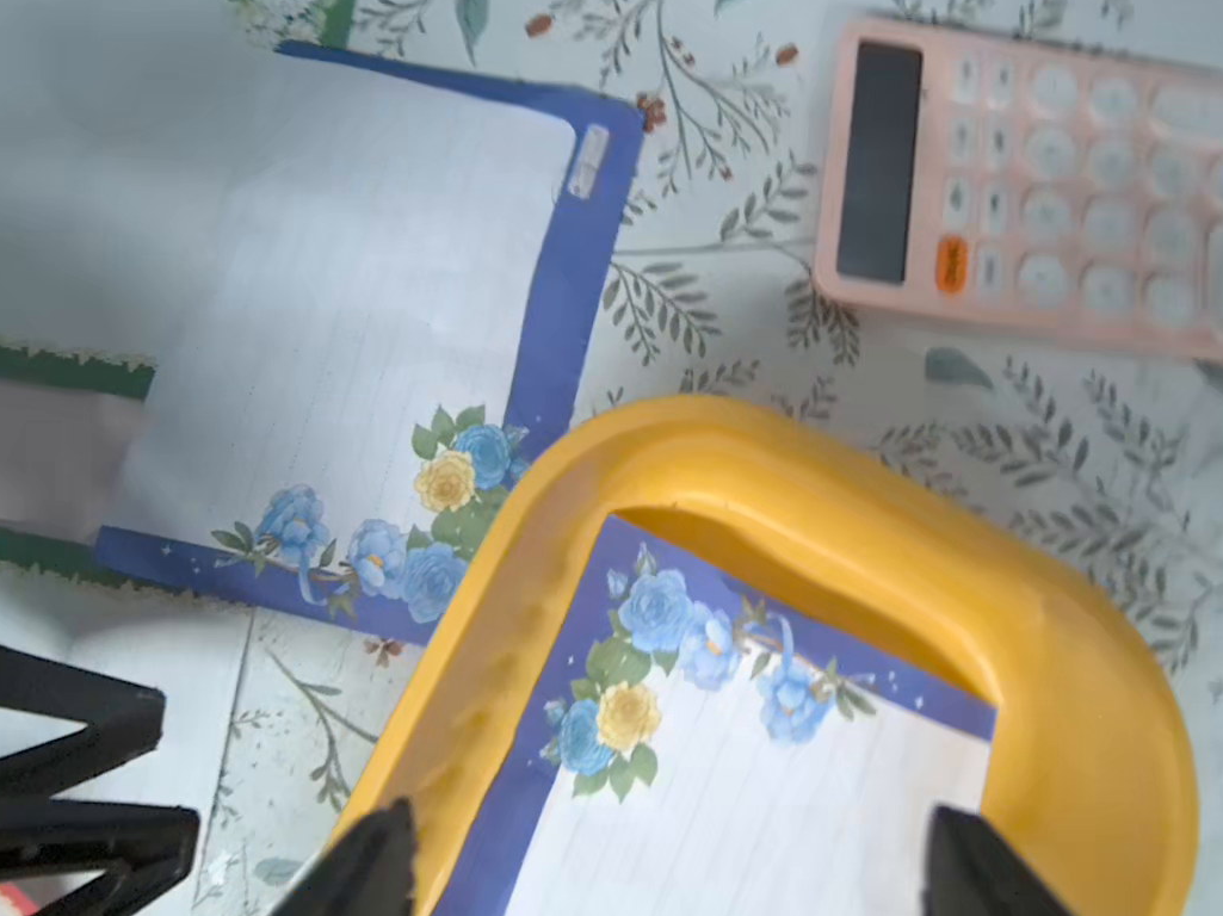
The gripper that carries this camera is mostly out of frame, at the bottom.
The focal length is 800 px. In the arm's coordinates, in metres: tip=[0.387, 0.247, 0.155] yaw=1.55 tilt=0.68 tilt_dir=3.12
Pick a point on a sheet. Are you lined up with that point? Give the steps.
Sheet: at (685, 883)
Going straight down, the gripper lands at: (682, 702)
Offset right in the image ≈ 0.002 m
Offset up in the image ≈ -0.045 m
Image right, in the arm's axes = (cos(yaw), sin(yaw)) = (cos(1.55), sin(1.55)) = (0.021, 1.000)
Image up, in the arm's axes = (-sin(yaw), cos(yaw)) = (-1.000, 0.021)
Move = offset right * image right + offset up * image up = 0.002 * (0.021, 1.000) + (-0.045) * (-1.000, 0.021) = (0.045, 0.001) m
New position = tip + move = (0.387, 0.247) + (0.045, 0.001) = (0.432, 0.248) m
Distance to move = sqrt(0.045^2 + 0.001^2) = 0.045 m
Lined up (within 0.02 m)? 0.045 >= 0.02, so no
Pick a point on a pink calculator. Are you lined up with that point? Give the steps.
Pink calculator: at (1043, 187)
Going straight down, the gripper lands at: (682, 702)
Offset right in the image ≈ 0.113 m
Offset up in the image ≈ 0.146 m
Image right, in the arm's axes = (cos(yaw), sin(yaw)) = (cos(1.55), sin(1.55)) = (0.021, 1.000)
Image up, in the arm's axes = (-sin(yaw), cos(yaw)) = (-1.000, 0.021)
Move = offset right * image right + offset up * image up = 0.113 * (0.021, 1.000) + 0.146 * (-1.000, 0.021) = (-0.144, 0.116) m
New position = tip + move = (0.387, 0.247) + (-0.144, 0.116) = (0.243, 0.363) m
Distance to move = sqrt((-0.144)^2 + 0.116^2) = 0.185 m
Lined up (within 0.02 m)? 0.185 >= 0.02, so no
